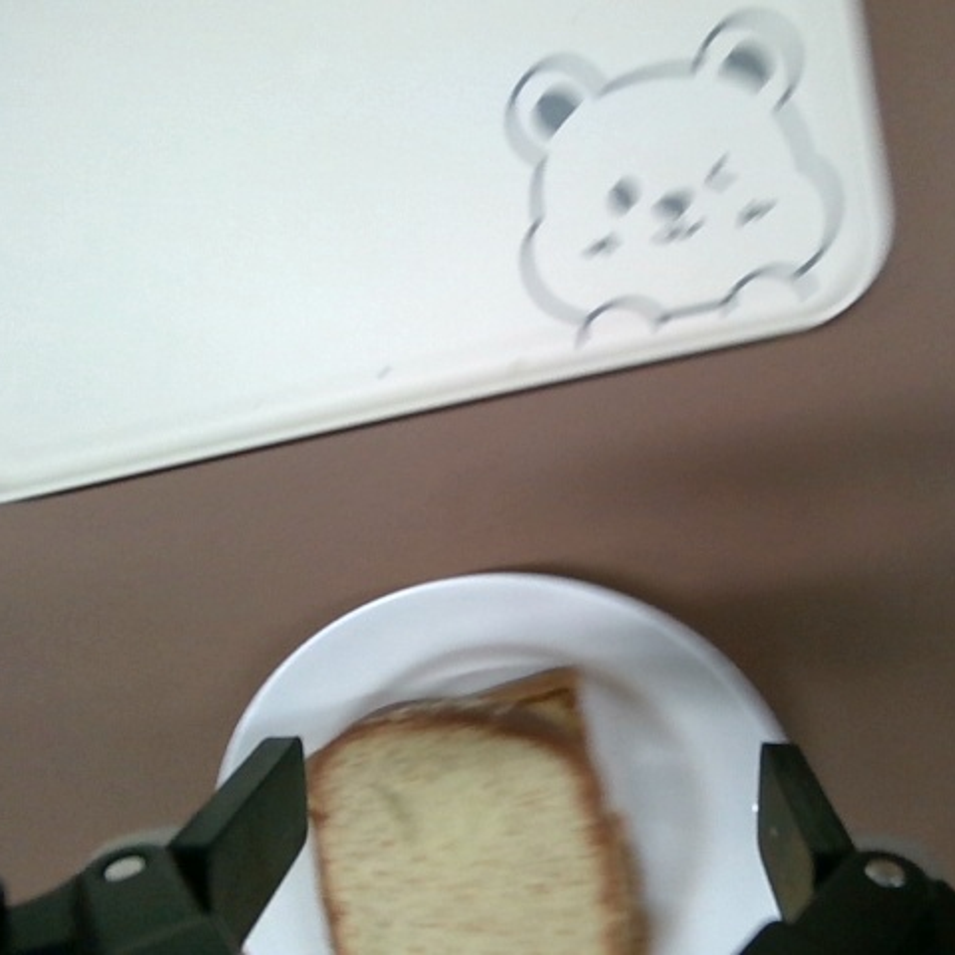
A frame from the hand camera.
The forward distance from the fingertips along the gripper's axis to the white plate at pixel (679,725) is 129 millimeters.
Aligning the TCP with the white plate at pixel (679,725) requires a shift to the right.
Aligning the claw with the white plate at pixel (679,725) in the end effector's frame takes 47 millimeters to the right and 50 millimeters down.
